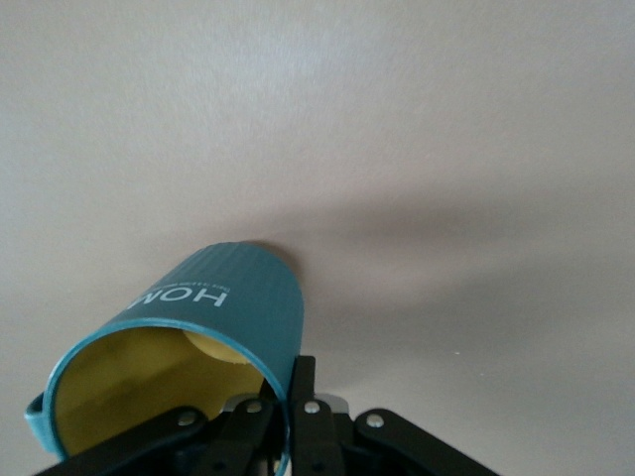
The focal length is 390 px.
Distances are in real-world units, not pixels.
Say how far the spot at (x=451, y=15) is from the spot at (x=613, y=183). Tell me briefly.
roughly 123mm

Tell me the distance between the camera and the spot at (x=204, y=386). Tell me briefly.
Somewhere near 191mm.

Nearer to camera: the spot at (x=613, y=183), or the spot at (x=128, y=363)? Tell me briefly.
The closer one is the spot at (x=128, y=363).

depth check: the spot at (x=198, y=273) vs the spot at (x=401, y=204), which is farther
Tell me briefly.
The spot at (x=401, y=204), it's more distant.

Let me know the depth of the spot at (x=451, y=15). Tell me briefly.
Approximately 188mm.

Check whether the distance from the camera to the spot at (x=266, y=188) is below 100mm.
Nope

